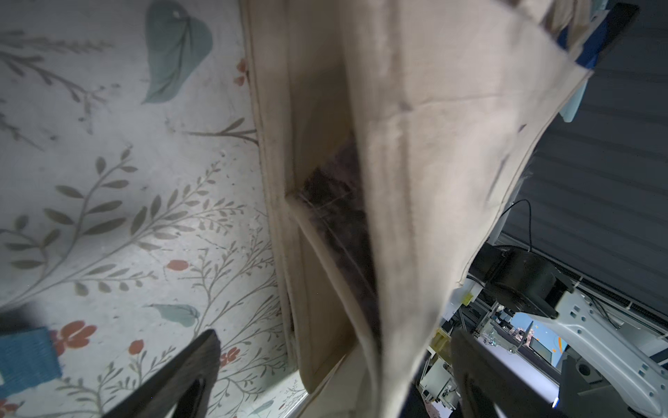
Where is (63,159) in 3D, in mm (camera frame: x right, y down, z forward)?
(-93, -16, 80)

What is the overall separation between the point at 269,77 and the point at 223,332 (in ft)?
0.508

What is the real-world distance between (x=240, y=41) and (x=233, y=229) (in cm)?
8.7

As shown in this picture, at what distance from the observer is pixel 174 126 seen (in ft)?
0.313

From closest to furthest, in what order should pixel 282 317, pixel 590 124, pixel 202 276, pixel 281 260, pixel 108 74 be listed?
pixel 108 74 → pixel 202 276 → pixel 281 260 → pixel 282 317 → pixel 590 124

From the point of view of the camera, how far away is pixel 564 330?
0.347m

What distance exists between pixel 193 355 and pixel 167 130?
7.9 cm

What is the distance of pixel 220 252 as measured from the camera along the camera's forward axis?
13.5 centimetres

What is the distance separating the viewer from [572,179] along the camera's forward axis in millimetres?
519

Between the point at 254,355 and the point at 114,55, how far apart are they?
20.1 cm

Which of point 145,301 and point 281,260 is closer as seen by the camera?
point 145,301

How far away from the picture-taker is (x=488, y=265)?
1.347 feet

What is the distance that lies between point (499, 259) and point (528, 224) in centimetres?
35.7

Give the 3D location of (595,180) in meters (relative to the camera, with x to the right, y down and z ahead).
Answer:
(0.548, -0.055, 0.489)

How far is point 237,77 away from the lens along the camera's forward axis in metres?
0.102

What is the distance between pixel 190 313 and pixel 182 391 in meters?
0.078

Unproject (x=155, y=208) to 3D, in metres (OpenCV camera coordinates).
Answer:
(-0.080, 0.000, 0.104)

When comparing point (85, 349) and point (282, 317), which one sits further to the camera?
point (282, 317)

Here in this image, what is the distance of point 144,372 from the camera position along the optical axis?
137 millimetres

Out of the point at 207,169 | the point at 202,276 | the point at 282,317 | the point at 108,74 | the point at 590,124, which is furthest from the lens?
the point at 590,124

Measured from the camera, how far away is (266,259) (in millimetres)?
160

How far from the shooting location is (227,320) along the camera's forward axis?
0.529ft

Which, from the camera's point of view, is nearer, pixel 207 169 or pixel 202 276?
pixel 207 169
